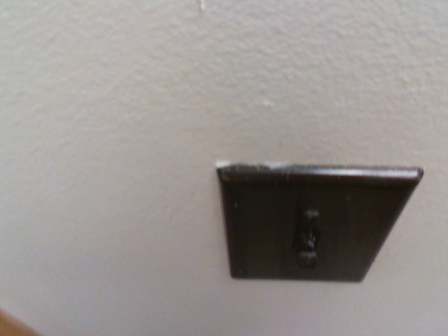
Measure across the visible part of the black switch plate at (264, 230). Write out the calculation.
Physical size ~ 6.6 cm
Edges: (225, 221), (393, 224)
Size in the image = sqrt((393 - 225)**2 + (224 - 221)**2) = 168 px
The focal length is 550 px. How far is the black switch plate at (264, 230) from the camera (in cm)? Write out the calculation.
Depth = focal length * physical size / size in the image = 550 * 6.6 / 168 = 21.6 cm
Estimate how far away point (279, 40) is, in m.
0.15
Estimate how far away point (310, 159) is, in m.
0.19
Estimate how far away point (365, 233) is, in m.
0.22
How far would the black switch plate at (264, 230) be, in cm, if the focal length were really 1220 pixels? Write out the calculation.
Depth = focal length * physical size / size in the image = 1220 * 6.6 / 168 = 47.9 cm
